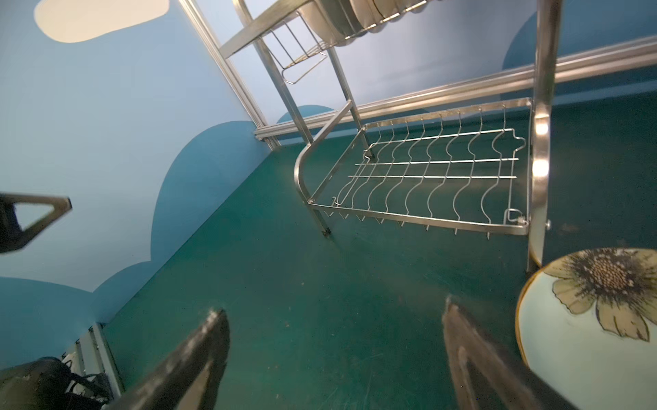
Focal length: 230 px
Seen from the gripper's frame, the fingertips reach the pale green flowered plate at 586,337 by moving 0.234 m to the right, 0.117 m down and 0.073 m forward.
